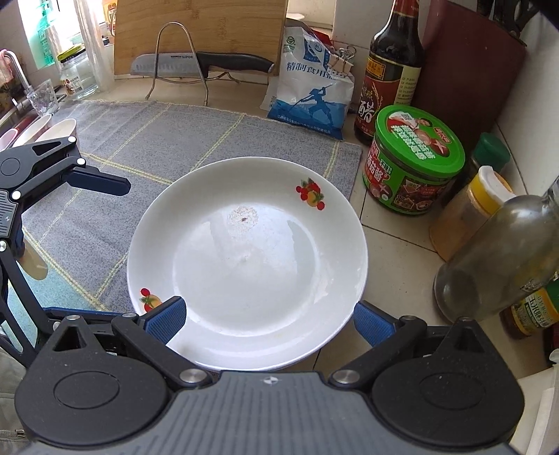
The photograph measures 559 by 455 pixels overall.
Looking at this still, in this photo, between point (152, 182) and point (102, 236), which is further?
point (152, 182)

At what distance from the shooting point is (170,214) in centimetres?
20.8

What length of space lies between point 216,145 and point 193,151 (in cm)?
3.2

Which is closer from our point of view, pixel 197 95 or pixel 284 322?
pixel 284 322

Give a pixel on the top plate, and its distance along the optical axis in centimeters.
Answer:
(245, 259), 19.9 centimeters

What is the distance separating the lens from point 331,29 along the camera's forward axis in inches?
14.54

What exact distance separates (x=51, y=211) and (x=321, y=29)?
556mm

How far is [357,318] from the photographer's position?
0.125 meters

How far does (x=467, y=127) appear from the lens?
0.230 metres

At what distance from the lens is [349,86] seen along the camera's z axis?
0.978 ft

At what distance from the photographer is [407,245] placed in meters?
0.242

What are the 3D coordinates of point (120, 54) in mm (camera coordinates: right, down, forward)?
(-307, -379, 363)

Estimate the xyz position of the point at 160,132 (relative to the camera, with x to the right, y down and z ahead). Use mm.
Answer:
(-167, -164, 346)

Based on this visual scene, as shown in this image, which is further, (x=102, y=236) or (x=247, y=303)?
(x=102, y=236)

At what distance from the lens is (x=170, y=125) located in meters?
0.352

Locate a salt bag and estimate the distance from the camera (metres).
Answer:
(311,95), 0.304 metres

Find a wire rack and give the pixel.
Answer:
[196,65]

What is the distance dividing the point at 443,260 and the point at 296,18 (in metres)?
0.436

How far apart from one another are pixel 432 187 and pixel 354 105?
0.205 metres

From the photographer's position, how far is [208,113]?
1.198ft
